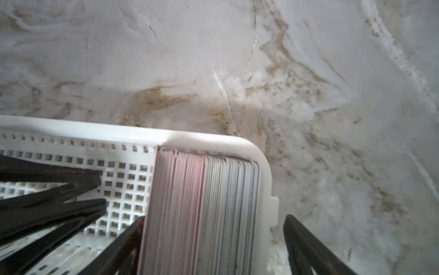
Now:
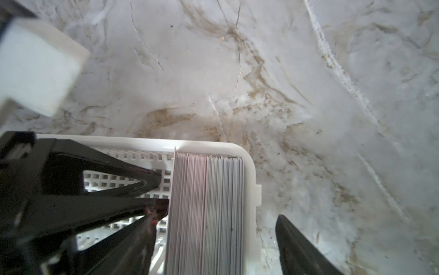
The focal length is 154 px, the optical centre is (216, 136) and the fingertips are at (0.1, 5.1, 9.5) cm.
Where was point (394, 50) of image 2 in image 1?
out of view
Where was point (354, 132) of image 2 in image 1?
[405, 123]
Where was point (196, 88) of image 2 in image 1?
[199, 61]
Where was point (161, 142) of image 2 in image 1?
[146, 130]
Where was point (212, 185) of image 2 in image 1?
[211, 200]
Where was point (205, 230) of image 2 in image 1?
[197, 264]
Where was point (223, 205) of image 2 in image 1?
[226, 231]
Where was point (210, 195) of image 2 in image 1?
[206, 215]
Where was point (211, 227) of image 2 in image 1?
[206, 261]
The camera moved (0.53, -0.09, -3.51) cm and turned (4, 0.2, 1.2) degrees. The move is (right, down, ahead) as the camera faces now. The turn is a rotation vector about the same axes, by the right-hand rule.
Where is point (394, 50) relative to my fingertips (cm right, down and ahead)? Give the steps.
In image 1: out of view, so can't triangulate
Depth by eye ≈ 16.2 cm
Right of the camera ≈ 18.9 cm
Down from the camera ≈ -8.4 cm
From the fingertips = (right, down, depth) - fingertips = (18.9, -8.4, 16.2) - (0.1, 5.1, 9.5) = (18.8, -13.5, 6.7) cm
Is that point where the fingertips would close? no
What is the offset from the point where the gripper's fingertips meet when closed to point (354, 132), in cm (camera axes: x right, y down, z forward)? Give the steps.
In image 1: (405, 123)
Lens distortion: small
Without the rotation = (405, 123) rotated by (-4, -0.2, -1.2) degrees = (403, 130)
Disparity in x = 403 - 354 = 49 px
Pixels from centre = 403 - 216 = 187 px
Depth = (focal length * move right - pixels from centre * move ahead) / disparity = (154 * 0.53 - 187 * (-3.51)) / 49 = (81.62 - (-656.37)) / 49 = 737.99 / 49 = 15.1 cm
Right of the camera = (x - centre x) * depth / focal length = (354 - 216) * 15.1 / 154 = 13.5 cm
Down from the camera = (y - centre y) * depth / focal length = (132 - 136) * 15.1 / 154 = -0.4 cm
From the fingertips = (right, down, depth) - fingertips = (13.5, -0.4, 15.1) - (0.1, 5.1, 9.5) = (13.4, -5.5, 5.6) cm
Is that point where the fingertips would close? no
